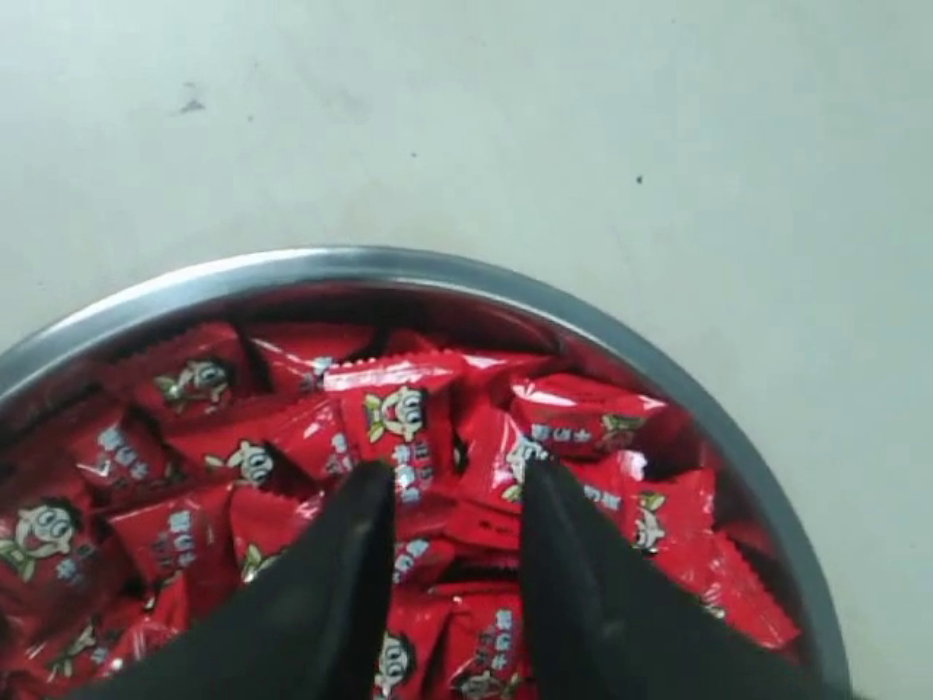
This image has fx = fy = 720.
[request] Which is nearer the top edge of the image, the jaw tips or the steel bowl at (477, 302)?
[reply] The steel bowl at (477, 302)
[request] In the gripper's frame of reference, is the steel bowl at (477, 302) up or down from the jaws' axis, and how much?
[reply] 1.9 cm up
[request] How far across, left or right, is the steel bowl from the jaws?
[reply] 0.4 cm right
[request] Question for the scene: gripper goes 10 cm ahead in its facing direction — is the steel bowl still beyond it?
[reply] No
